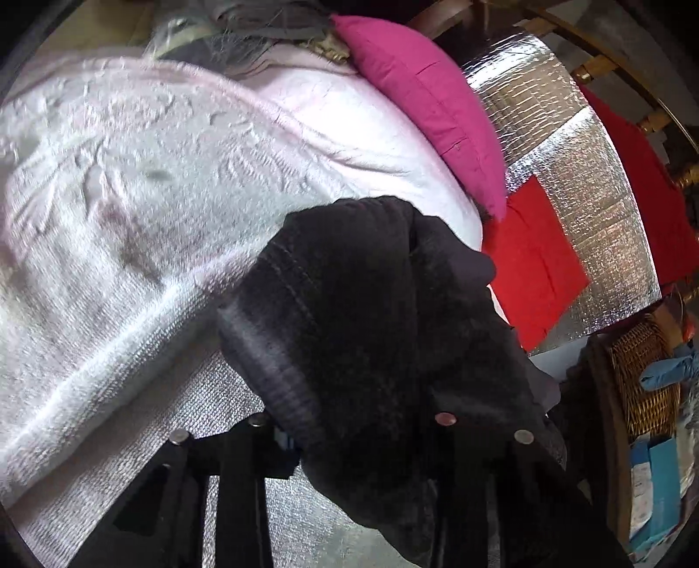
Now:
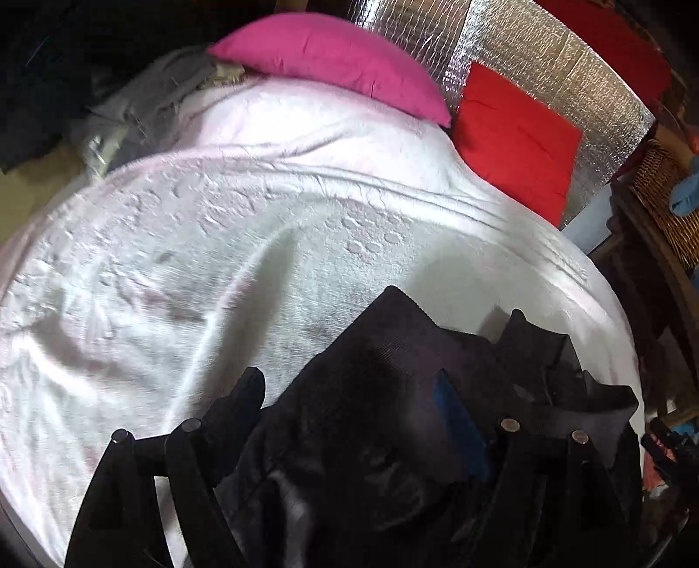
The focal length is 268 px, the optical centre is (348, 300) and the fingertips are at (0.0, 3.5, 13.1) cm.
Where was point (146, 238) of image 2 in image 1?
[152, 143]
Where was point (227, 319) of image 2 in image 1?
[193, 304]
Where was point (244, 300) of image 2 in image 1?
[225, 289]
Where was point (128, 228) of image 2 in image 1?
[142, 121]
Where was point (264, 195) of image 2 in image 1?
[299, 181]
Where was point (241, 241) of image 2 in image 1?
[254, 214]
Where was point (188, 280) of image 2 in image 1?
[168, 220]
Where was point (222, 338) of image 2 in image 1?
[174, 328]
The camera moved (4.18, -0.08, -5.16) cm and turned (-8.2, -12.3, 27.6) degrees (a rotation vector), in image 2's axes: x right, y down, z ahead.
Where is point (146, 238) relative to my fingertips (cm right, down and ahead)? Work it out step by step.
Same point in image 1: (152, 143)
Lens distortion: too large to triangulate
Estimated depth ≈ 20.3 cm
Right of the camera ≈ -19.9 cm
Down from the camera ≈ -6.1 cm
Offset = (right, down, depth) - fingertips = (-19.9, -6.1, 20.3) - (0.0, 3.5, 13.1) = (-19.9, -9.6, 7.2) cm
Between the fingers? no
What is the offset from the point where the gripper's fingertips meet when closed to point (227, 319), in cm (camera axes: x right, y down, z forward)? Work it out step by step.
Same point in image 1: (193, 304)
Lens distortion: significant, but it mostly cancels in the depth
Without the rotation = (193, 304) rotated by (8.2, 12.3, -27.6) degrees = (270, 320)
Shift in x = 270 - 227 = 43 px
Pixels from centre = 270 - 348 = -78 px
Depth = (focal length · move right - pixels from centre · move ahead) / shift = (268 · 4.18 - (-78) · (-5.16)) / 43 = (1120.24 - 402.48) / 43 = 717.76 / 43 = 16.7 cm
Right of the camera ≈ -8.1 cm
Down from the camera ≈ 1.3 cm
Offset = (right, down, depth) - fingertips = (-8.1, 1.3, 16.7) - (0.0, 3.5, 13.1) = (-8.1, -2.2, 3.6) cm
Between the fingers? no
